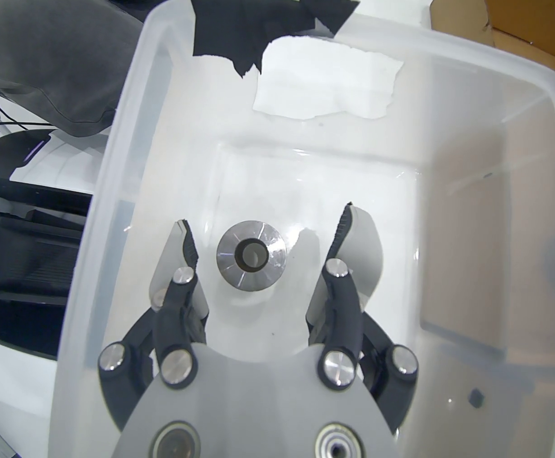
Which is closest to the camera between the point at (300, 9) and the silver grooved disc at (252, 255)?
the point at (300, 9)
Please determine how far apart the point at (437, 394) and the silver grooved disc at (252, 255) are. Answer in centimeters.
15.1 cm
What's the depth of the point at (382, 231) in this frame? Answer in centimeters.
17.4 cm
between the point at (180, 407) and the point at (437, 394) which is further from camera
the point at (437, 394)
